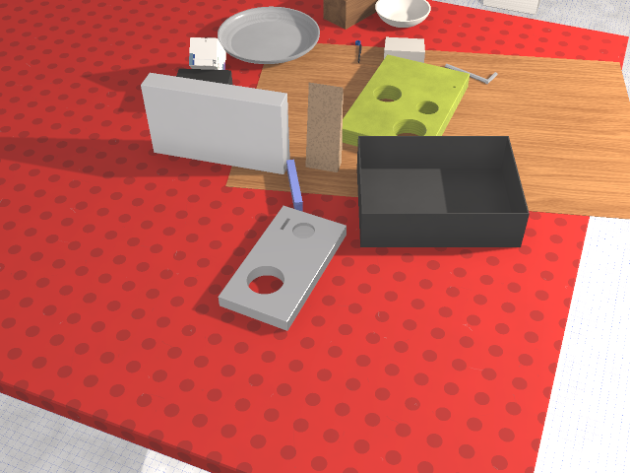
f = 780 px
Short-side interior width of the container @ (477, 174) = 0.158 m
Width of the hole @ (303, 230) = 0.031 m
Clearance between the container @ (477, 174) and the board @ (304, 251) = 0.018 m
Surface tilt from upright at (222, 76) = 89°
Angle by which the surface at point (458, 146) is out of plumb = 0°
